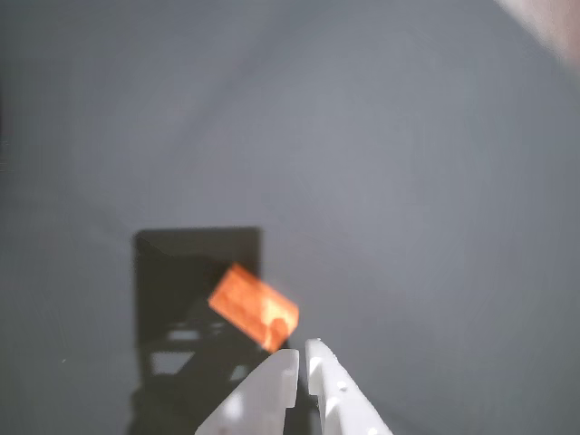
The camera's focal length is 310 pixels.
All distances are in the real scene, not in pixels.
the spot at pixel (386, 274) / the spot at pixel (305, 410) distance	6.7 centimetres
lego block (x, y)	(255, 307)
